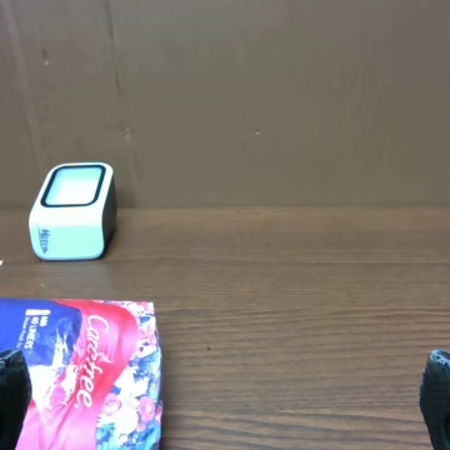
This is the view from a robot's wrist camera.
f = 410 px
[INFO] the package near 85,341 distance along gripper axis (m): 0.142
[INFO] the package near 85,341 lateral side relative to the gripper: left
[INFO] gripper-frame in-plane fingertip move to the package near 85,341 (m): left by 0.093, down by 0.115
